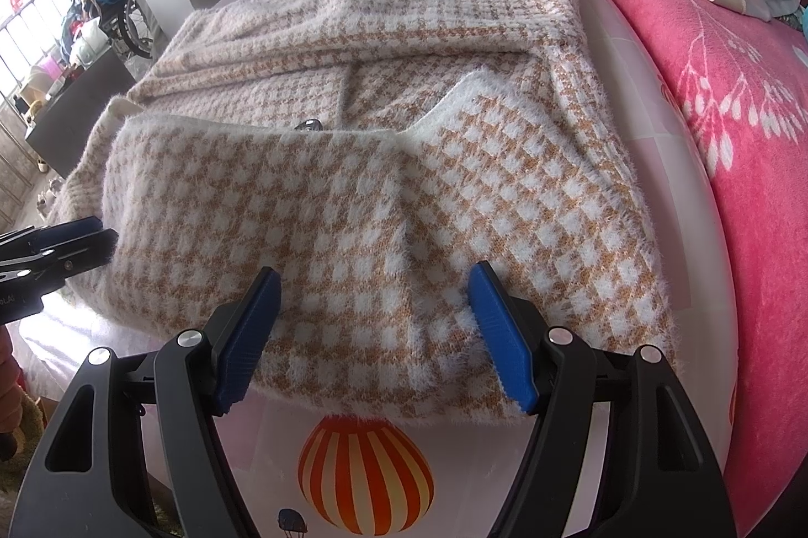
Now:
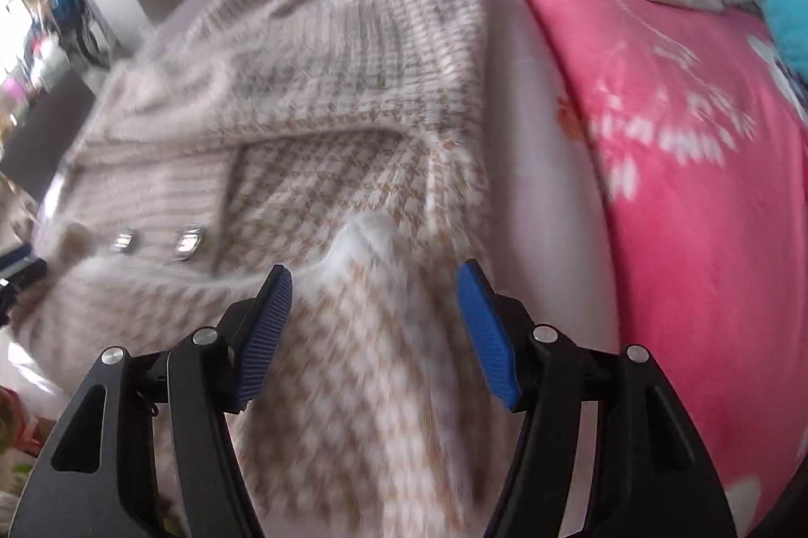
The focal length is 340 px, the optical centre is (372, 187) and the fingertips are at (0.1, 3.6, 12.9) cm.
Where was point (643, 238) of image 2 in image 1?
[745, 207]
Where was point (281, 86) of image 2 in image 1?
[399, 11]
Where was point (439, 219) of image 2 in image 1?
[576, 111]
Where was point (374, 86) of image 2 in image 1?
[494, 17]
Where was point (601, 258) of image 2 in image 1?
[715, 220]
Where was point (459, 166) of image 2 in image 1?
[581, 74]
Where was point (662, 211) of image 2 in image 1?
[759, 181]
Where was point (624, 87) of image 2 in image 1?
[710, 71]
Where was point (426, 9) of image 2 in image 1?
out of view
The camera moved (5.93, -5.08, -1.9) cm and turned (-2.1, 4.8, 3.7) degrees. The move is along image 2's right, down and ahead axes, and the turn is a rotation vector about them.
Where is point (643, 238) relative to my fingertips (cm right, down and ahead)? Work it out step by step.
In image 1: (745, 207)
Lens distortion: too large to triangulate
Estimated depth ≈ 14.6 cm
Right of the camera ≈ 15.4 cm
Down from the camera ≈ 2.9 cm
From the fingertips = (right, down, depth) − fingertips = (15.4, 2.9, 14.6) − (0.1, 3.6, 12.9) = (15.3, -0.7, 1.7) cm
Between the fingers? no
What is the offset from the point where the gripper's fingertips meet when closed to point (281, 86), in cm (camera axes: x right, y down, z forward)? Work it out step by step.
In image 1: (399, 11)
Lens distortion: too large to triangulate
Estimated depth ≈ 23.0 cm
Right of the camera ≈ -6.5 cm
Down from the camera ≈ -7.2 cm
From the fingertips = (right, down, depth) − fingertips = (-6.5, -7.2, 23.0) − (0.1, 3.6, 12.9) = (-6.6, -10.8, 10.1) cm
Between the fingers? no
